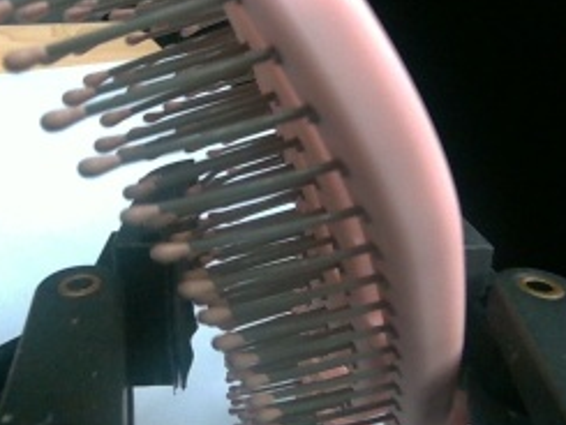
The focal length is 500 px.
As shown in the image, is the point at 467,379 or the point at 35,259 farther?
the point at 35,259

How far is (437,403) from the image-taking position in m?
0.082

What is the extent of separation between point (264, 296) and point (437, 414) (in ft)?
0.109

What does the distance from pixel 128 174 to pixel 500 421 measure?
322 mm

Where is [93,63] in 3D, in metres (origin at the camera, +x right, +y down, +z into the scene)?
(-0.174, -0.137, 0.436)

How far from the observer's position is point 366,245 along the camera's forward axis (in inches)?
2.73

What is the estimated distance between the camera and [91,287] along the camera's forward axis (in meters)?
0.070

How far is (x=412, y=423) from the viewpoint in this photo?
0.085 metres

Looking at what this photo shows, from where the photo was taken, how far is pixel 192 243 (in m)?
0.077

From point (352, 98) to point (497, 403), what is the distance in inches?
1.81

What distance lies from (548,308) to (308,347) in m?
0.034

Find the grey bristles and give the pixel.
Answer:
[206,197]

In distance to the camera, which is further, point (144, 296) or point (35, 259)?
point (35, 259)

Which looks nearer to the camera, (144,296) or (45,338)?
(45,338)

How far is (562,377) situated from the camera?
60mm

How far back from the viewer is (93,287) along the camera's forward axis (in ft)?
0.230

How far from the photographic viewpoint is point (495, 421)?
71 mm

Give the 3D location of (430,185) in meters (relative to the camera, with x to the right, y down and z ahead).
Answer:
(0.018, -0.003, 0.063)
